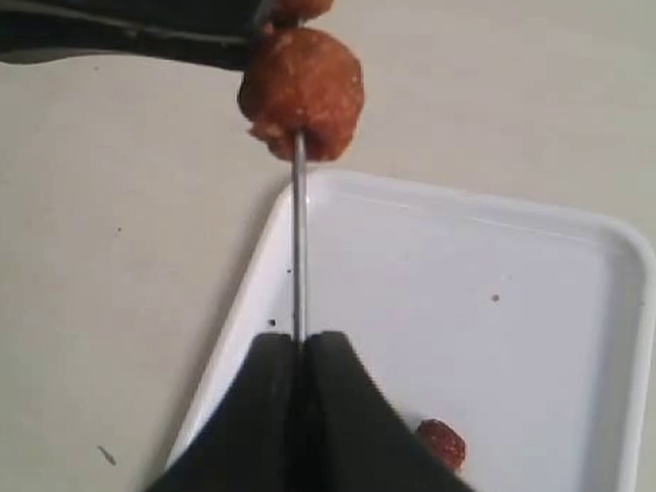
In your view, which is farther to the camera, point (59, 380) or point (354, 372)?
point (59, 380)

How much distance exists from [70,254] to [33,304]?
3.5 centimetres

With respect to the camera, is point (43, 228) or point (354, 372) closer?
point (354, 372)

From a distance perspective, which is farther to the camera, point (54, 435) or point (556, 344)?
point (54, 435)

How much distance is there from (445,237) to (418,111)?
0.088 m

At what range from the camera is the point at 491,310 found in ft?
1.148

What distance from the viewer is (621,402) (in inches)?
12.45

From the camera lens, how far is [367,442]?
8.5cm

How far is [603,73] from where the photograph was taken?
403 mm

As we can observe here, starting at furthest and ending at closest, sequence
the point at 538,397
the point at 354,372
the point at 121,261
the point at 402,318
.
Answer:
the point at 121,261, the point at 402,318, the point at 538,397, the point at 354,372

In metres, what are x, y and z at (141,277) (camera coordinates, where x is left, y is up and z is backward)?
(0.106, -0.018, -0.399)

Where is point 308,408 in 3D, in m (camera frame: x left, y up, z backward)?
(0.003, -0.023, -0.104)

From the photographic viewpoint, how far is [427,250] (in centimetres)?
37.1

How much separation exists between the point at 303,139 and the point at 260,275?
26.8 cm

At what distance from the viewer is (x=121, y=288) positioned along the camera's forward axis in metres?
0.398

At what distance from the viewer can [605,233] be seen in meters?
0.350

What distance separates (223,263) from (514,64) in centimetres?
20.8

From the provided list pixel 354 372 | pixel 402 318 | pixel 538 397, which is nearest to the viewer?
pixel 354 372

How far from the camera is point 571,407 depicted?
0.322 meters

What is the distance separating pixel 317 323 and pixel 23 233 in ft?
0.658

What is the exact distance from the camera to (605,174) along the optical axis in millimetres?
373

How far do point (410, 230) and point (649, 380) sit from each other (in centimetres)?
12.9

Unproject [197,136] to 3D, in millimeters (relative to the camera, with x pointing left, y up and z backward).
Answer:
(83, 70, -441)
